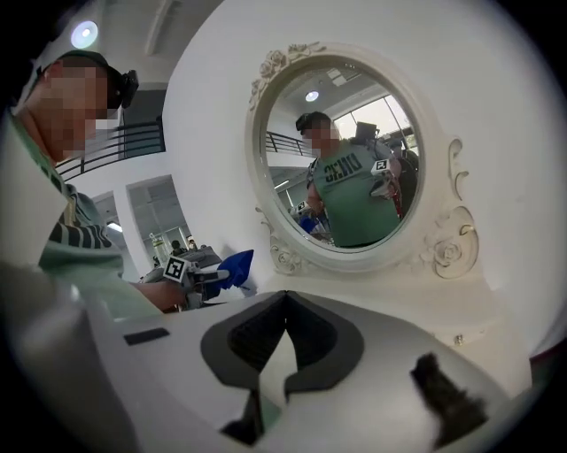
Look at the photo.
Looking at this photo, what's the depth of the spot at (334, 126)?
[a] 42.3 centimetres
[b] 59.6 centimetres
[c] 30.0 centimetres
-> c
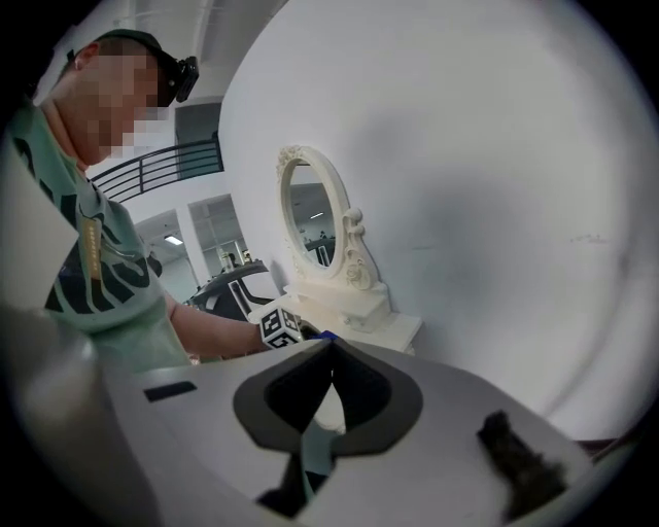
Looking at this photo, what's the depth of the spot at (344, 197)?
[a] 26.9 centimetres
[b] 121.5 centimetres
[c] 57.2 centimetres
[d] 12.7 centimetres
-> c
